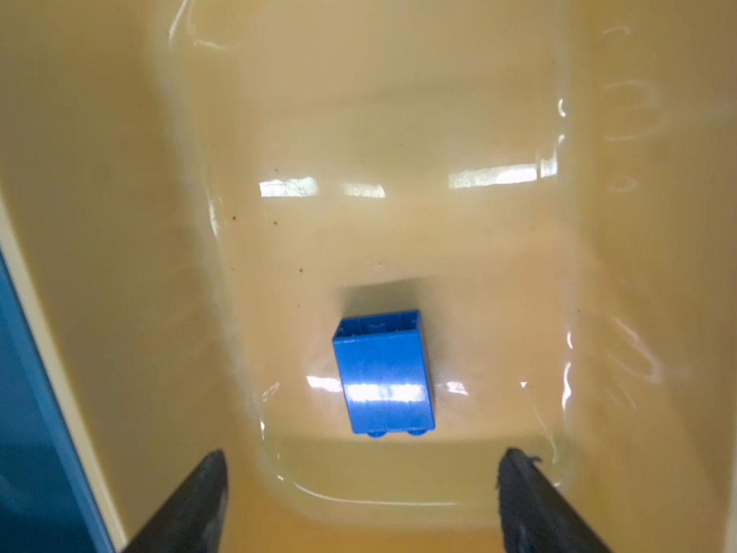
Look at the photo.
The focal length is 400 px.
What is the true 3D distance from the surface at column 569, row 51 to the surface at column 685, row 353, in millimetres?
about 84 millimetres
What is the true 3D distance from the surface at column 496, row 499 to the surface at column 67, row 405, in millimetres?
about 159 millimetres
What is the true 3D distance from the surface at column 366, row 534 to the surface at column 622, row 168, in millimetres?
about 165 millimetres
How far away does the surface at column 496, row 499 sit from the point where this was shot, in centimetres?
about 17.4 centimetres
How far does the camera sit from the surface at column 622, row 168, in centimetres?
about 11.0 centimetres
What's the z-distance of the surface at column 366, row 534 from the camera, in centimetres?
about 18.0 centimetres
